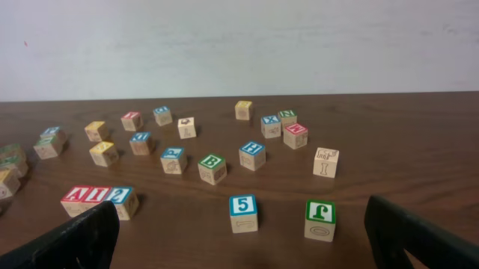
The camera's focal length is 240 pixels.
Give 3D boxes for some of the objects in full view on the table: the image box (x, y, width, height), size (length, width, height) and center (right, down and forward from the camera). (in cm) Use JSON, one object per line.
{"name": "wooden alphabet block", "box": [305, 200, 31, 42], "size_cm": [3.0, 3.0, 3.1], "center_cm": [8.8, 9.7, 26.9]}
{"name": "wooden alphabet block", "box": [229, 194, 29, 39], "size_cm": [3.0, 3.0, 3.1], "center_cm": [0.6, 9.5, 28.6]}

